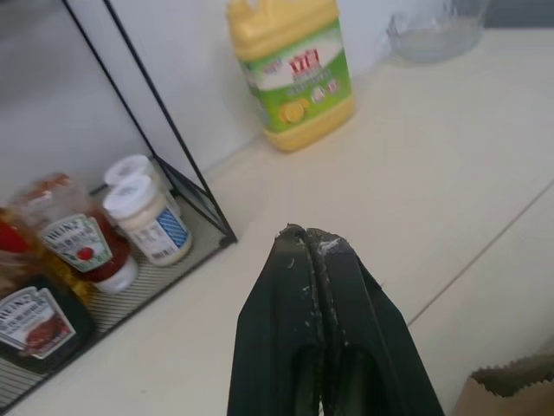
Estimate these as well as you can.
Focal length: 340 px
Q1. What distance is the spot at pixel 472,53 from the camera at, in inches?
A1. About 23.2in.

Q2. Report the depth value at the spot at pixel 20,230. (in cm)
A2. About 32.7cm.

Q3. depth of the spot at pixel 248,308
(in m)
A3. About 0.068m.

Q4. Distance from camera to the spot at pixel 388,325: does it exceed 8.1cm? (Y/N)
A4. N.

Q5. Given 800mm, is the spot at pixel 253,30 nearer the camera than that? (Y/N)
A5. Y.

